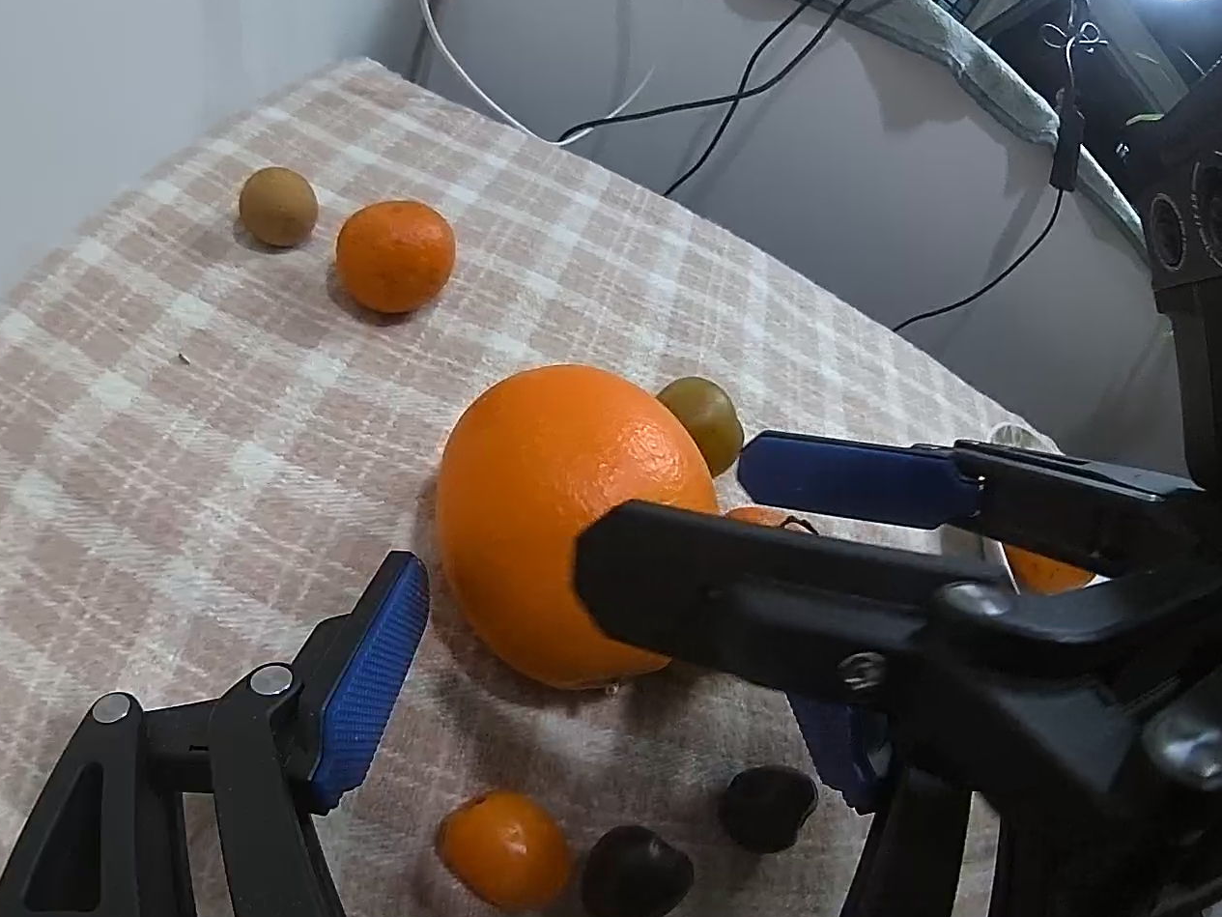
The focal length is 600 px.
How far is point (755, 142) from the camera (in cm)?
41.8
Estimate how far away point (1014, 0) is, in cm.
74.4
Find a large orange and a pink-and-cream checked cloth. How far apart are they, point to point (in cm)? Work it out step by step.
Large orange: pixel (557, 445), depth ≈ 11.4 cm
Pink-and-cream checked cloth: pixel (177, 454), depth ≈ 12.5 cm
Offset across the image ≈ 10.0 cm
Depth offset = 12.5 - 11.4 = 1.1 cm
Straight-line distance = sqrt(offset across the image^2 + depth offset^2) = sqrt(10.0^2 + 1.1^2) = 10.1 cm
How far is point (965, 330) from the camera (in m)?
0.49
